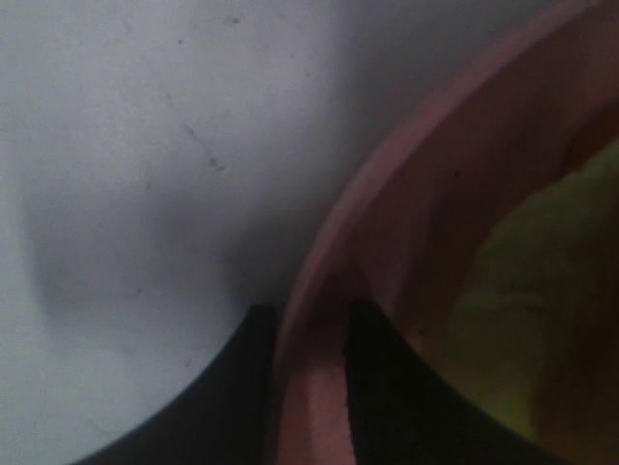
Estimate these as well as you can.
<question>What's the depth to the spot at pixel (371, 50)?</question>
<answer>0.102 m.</answer>
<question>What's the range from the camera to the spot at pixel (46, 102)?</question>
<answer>0.100 m.</answer>
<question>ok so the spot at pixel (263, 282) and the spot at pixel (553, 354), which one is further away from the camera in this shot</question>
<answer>The spot at pixel (263, 282).</answer>
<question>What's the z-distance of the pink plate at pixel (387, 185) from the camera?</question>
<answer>0.100 m.</answer>
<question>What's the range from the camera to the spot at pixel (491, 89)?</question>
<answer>0.096 m.</answer>
